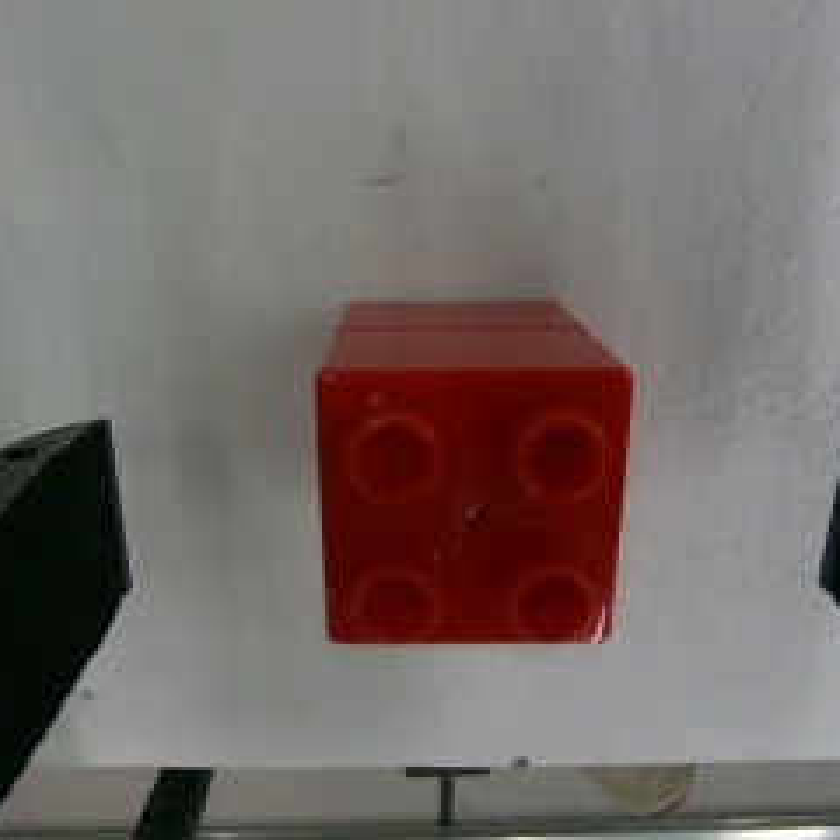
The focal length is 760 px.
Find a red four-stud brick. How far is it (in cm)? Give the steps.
Pixel: (474, 495)
Opposite edges: (320, 472), (624, 472)
Size in the image = 624 - 320 = 304 px
Actual size ≈ 3.2 cm
Depth = focal length · actual size / size in the image = 760 · 3.2 / 304 = 8.0 cm
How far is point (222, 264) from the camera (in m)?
0.112
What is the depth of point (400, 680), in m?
0.135
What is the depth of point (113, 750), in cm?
13.8
